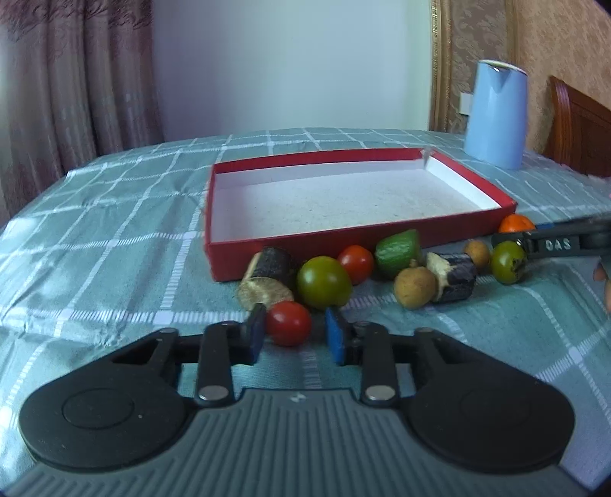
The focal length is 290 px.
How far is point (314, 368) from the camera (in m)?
0.139
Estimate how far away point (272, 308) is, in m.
0.151
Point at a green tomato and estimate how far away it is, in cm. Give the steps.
Position in the image: (323, 283)
Endpoints: (297, 288), (349, 277)
Size in pixels = sqrt((349 - 297)^2 + (288 - 277)^2) = 53 px
Actual size ≈ 3.3 cm
Depth = focal length * actual size / size in pixels = 290 * 3.3 / 53 = 18.1 cm
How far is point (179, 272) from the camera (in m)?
0.211
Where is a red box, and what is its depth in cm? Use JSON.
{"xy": [310, 204], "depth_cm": 30.3}
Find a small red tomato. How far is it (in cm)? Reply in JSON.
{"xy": [289, 321], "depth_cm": 14.4}
